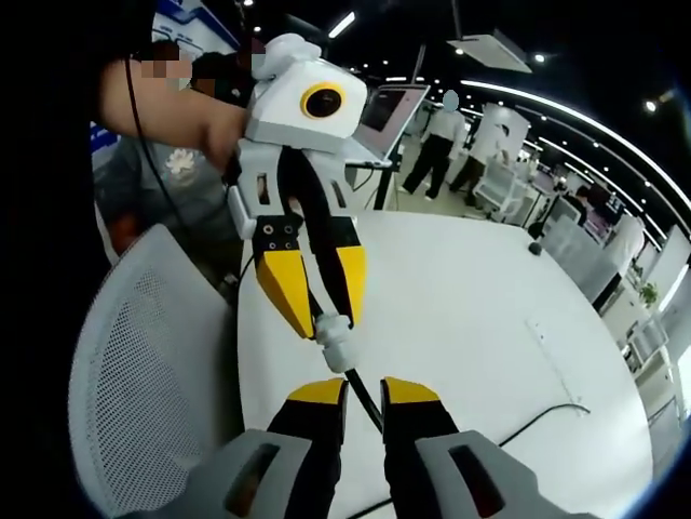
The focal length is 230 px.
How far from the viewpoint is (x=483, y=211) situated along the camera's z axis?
2.90m

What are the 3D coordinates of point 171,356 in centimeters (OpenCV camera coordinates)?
(-21.3, 10.2, 18.6)

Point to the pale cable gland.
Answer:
(333, 334)

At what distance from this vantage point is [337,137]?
158 millimetres

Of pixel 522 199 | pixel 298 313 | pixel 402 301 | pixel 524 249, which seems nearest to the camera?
pixel 298 313

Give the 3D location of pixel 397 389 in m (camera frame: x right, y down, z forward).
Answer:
(0.018, 0.052, 0.086)

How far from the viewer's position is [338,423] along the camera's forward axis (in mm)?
63

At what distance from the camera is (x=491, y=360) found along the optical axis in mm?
327

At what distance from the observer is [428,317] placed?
382 mm

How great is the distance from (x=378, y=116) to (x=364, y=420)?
0.75 m

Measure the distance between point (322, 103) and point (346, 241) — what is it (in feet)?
0.33

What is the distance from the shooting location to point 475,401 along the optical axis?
10.45 inches

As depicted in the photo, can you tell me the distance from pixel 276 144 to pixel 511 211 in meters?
2.94

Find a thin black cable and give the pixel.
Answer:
[362, 387]

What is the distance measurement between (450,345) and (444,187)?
4.01 meters

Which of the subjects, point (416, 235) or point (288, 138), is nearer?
point (288, 138)

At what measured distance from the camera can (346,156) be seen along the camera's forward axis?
533 millimetres

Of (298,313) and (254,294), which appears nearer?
(298,313)

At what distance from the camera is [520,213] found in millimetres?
2767
